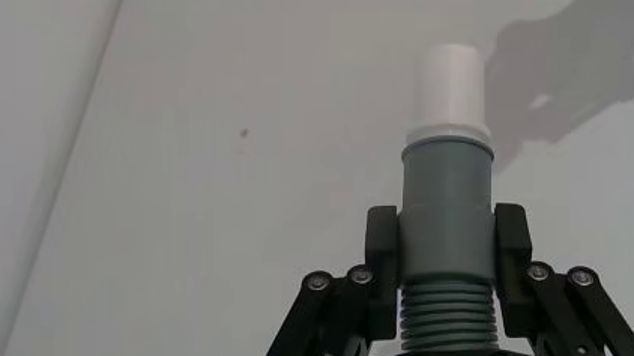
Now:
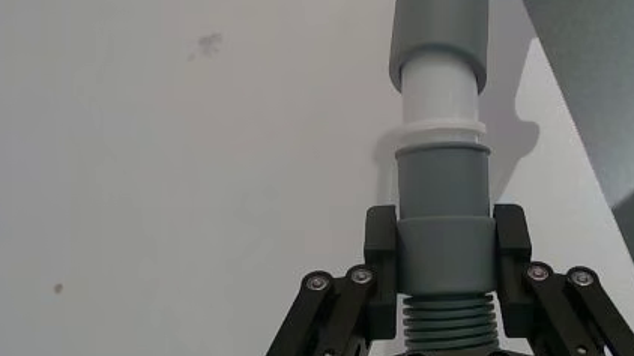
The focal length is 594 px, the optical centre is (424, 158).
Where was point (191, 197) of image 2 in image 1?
[370, 87]
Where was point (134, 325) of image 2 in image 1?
[295, 182]
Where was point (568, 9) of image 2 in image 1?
out of view
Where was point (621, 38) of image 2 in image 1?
out of view
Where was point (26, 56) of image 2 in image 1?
out of view
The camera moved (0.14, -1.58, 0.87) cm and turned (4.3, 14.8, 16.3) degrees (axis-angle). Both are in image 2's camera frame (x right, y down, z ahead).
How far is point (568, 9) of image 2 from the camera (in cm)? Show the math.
Match in image 1: out of view, so can't triangulate
Estimated depth ≈ 121.4 cm
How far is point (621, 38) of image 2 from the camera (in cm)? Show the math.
Match in image 1: out of view, so can't triangulate
Estimated depth ≈ 117.2 cm
